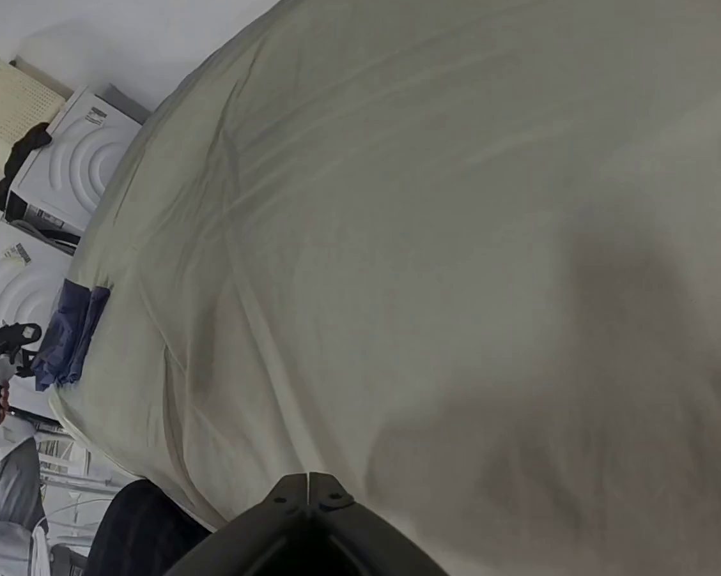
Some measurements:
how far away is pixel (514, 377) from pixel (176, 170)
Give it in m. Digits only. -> 0.539
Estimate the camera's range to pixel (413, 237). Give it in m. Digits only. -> 0.175
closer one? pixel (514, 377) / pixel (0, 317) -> pixel (514, 377)
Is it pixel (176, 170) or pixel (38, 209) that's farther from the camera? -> pixel (38, 209)
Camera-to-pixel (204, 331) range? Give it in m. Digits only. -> 0.242
